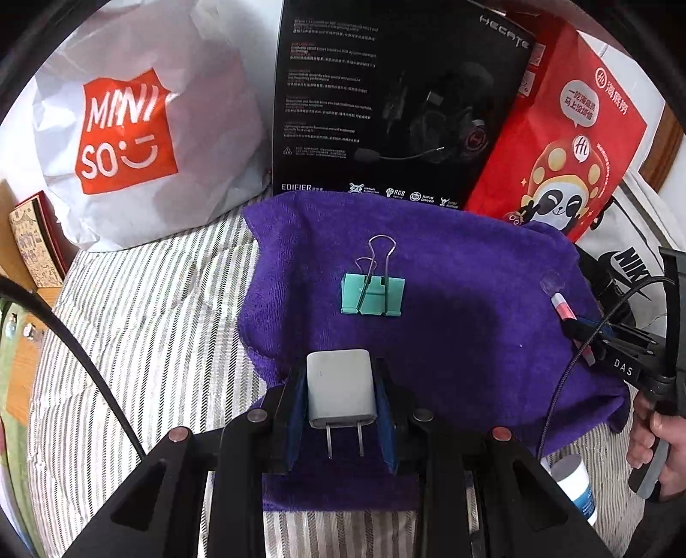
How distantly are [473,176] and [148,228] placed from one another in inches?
12.19

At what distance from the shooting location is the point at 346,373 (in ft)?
0.334

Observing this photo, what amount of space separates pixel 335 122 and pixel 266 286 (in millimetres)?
146

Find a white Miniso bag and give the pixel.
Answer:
[129,142]

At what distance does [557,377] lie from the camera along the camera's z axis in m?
0.168

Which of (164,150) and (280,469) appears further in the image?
(164,150)

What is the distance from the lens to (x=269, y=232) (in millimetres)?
171

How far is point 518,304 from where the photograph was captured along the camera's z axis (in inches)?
8.14

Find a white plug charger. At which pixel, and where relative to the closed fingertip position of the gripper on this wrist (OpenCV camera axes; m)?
(341, 389), offset (0.001, 0.001, -0.032)

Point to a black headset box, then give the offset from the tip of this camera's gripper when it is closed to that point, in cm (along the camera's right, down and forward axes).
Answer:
[386, 107], offset (3.9, -18.8, 3.9)

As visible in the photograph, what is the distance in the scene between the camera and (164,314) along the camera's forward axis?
16.3 cm

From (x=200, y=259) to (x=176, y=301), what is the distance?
0.042 m

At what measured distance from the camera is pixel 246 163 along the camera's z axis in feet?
0.658

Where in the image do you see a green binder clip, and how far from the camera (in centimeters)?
[372,294], 17.2 centimeters

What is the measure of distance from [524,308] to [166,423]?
0.991 feet

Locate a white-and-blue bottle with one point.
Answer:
(577,485)

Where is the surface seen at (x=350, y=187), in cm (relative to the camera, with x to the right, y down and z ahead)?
(1.1, -10.5, 23.5)

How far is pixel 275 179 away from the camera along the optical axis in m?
0.221

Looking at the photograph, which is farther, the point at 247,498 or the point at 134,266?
the point at 134,266

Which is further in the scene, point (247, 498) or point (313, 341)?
point (313, 341)

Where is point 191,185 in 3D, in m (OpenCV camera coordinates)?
(-0.109, -0.083, 0.160)

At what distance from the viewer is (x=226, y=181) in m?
0.192

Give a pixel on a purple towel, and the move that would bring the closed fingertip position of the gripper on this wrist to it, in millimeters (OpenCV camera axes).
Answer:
[463, 309], offset (100, -25, 63)
